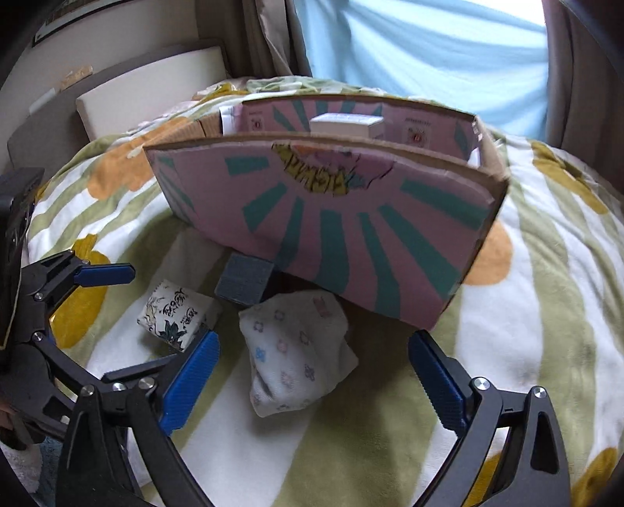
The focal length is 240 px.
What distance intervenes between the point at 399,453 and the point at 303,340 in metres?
0.086

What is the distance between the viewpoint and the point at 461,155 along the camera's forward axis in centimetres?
18.6

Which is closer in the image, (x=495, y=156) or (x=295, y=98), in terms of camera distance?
(x=495, y=156)

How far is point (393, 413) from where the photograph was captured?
0.112m

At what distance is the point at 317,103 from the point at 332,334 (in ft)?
0.834

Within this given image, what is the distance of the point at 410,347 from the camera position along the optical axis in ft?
0.352

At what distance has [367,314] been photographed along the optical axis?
15.8 centimetres

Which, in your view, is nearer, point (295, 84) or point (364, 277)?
point (364, 277)

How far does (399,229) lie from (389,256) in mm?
18

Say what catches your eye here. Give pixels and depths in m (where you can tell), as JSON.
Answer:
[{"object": "flowered pouch", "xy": [296, 351], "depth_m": 0.113}, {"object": "headboard cushion", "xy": [148, 98], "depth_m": 0.538}, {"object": "blue cloth", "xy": [429, 51]}]

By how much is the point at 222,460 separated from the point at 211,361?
0.237 feet

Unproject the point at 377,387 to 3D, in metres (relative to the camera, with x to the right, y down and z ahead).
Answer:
(0.039, 0.072, 0.126)

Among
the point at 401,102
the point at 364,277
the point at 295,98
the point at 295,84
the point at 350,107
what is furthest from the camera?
the point at 295,84

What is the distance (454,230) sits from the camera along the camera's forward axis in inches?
3.53

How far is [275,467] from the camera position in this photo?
0.100 m

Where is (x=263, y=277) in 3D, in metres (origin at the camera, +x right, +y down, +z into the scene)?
(-0.032, 0.007, 0.156)

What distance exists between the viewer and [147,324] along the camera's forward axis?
0.154 m

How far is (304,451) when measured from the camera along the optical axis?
10.6cm
